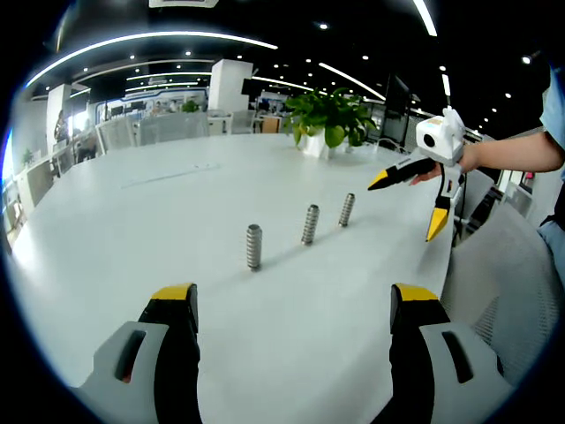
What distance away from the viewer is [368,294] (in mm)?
183

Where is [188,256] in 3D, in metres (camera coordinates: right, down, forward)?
(-0.126, 0.062, 0.201)

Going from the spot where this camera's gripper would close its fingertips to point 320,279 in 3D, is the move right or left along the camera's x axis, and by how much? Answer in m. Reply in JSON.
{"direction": "right", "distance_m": 0.031}

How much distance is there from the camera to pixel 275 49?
11.608 ft

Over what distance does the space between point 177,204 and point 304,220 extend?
23.1cm

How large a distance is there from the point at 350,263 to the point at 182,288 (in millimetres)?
202

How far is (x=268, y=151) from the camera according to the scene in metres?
0.734

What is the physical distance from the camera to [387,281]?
20.1cm

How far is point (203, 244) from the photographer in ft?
0.739

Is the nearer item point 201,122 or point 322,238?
point 322,238

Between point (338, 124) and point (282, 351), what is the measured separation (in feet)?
2.183

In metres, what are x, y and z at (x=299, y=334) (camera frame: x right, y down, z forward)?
(0.008, 0.114, 0.139)

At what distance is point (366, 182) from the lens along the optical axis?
0.536 metres

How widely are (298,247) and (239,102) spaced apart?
506.9cm

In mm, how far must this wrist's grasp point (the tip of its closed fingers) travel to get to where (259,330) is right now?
64

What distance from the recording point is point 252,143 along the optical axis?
2.824 ft

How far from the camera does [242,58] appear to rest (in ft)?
12.838

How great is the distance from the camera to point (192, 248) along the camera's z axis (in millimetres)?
214

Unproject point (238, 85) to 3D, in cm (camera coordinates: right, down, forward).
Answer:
(-134.4, -316.1, 402.4)

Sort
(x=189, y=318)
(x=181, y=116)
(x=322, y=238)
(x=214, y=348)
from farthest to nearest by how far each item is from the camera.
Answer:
(x=181, y=116), (x=322, y=238), (x=214, y=348), (x=189, y=318)

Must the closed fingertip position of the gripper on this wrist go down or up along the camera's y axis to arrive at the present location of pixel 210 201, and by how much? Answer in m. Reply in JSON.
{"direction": "up", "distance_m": 0.067}

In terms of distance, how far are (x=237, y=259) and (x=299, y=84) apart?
6432 millimetres

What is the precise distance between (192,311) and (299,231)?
0.213 metres

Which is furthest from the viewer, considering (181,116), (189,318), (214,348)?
(181,116)

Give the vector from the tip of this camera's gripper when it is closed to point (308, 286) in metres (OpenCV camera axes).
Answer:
(0.016, 0.029, 0.074)

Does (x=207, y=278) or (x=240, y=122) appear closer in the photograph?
(x=207, y=278)

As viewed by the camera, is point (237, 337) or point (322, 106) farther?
point (322, 106)
